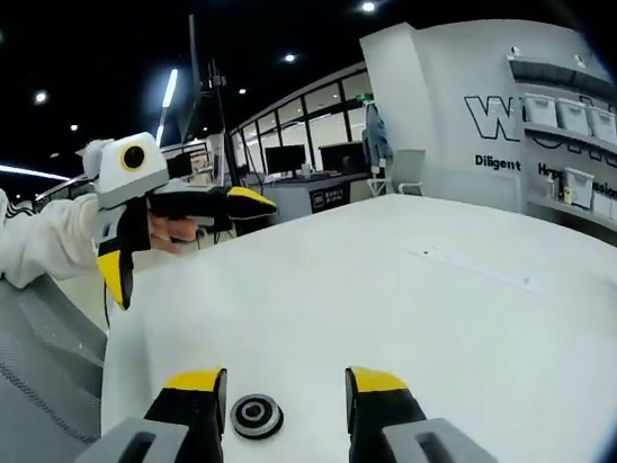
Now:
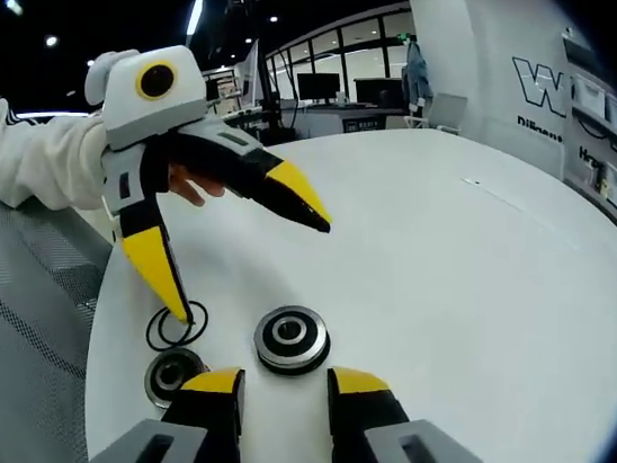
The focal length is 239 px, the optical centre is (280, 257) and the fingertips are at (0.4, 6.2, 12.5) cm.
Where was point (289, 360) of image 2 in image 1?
[254, 430]
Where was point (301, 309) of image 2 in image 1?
[261, 396]
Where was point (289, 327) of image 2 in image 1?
[253, 409]
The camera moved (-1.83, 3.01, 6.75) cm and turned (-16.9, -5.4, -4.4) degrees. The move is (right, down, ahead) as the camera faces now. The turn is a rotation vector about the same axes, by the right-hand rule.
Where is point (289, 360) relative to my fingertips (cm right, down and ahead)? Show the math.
Same point in image 1: (254, 430)
Lens distortion: too large to triangulate
Depth ≈ 11.6 cm
Right of the camera ≈ 0.4 cm
Down from the camera ≈ 5.4 cm
From the fingertips = (right, down, depth) - fingertips = (0.4, 5.4, 11.6) - (0.4, 6.2, 12.5) = (0.0, -0.8, -0.9) cm
Would closing now pinch that exact spot? yes
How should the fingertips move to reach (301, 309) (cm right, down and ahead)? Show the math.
Same point in image 1: (261, 396)
Lens distortion: too large to triangulate
Depth ≈ 14.0 cm
Right of the camera = (x - centre x) × depth / focal length = (301 - 280) × 14.0 / 239 = 1.2 cm
Down from the camera = (y - centre y) × depth / focal length = (309 - 257) × 14.0 / 239 = 3.0 cm
From the fingertips = (right, down, depth) - fingertips = (1.2, 3.0, 14.0) - (0.4, 6.2, 12.5) = (0.8, -3.2, 1.5) cm
Would closing now pinch that exact spot? no
